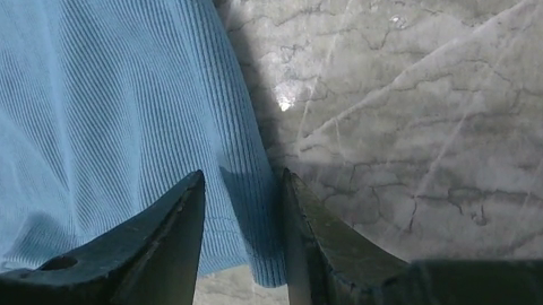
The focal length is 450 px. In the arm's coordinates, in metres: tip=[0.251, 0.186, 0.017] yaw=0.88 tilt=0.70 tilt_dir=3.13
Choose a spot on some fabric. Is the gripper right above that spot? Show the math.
Fabric: pixel (34, 63)
Where the gripper would land: (241, 183)
Gap right in the image: about -0.104 m
Gap up in the image: about 0.029 m
Image right, in the arm's axes = (cos(yaw), sin(yaw)) = (cos(0.88), sin(0.88)) = (0.637, 0.771)
Image up, in the arm's axes = (-sin(yaw), cos(yaw)) = (-0.771, 0.637)
Move = gap right * image right + gap up * image up = -0.104 * (0.637, 0.771) + 0.029 * (-0.771, 0.637) = (-0.089, -0.062) m
Target = tip + move = (0.251, 0.186) + (-0.089, -0.062) = (0.162, 0.124) m
Length of the move = sqrt((-0.089)^2 + (-0.062)^2) = 0.108 m
Lined up (within 0.02 m)? 0.108 >= 0.02, so no
